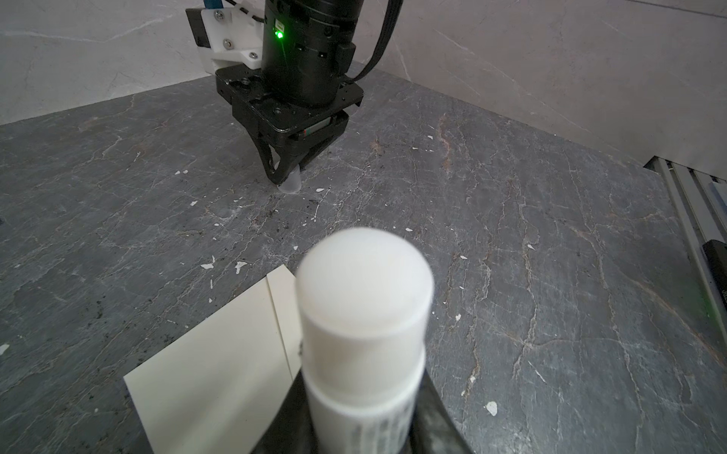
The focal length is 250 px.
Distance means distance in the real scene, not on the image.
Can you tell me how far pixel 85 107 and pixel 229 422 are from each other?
0.430m

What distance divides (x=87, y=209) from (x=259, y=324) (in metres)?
0.197

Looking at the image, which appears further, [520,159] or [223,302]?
[520,159]

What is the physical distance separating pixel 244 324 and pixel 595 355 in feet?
0.853

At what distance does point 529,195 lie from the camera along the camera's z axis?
32.0 cm

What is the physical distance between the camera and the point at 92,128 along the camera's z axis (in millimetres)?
308

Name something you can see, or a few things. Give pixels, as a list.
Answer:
- white tube (364, 314)

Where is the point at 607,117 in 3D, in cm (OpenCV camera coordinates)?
(42.9, -16.0, 44.4)

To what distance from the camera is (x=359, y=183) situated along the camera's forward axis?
29.7 cm

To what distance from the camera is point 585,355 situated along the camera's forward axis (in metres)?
0.190

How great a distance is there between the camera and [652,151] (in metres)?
0.434

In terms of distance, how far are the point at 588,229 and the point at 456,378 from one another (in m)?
0.244

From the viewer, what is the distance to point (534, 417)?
0.524 feet

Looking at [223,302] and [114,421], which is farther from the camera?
[223,302]

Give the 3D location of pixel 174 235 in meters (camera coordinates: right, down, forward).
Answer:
(-0.164, 0.017, 0.220)

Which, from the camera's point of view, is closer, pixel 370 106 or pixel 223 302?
pixel 223 302

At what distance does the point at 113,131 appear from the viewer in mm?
309

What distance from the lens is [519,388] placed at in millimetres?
170
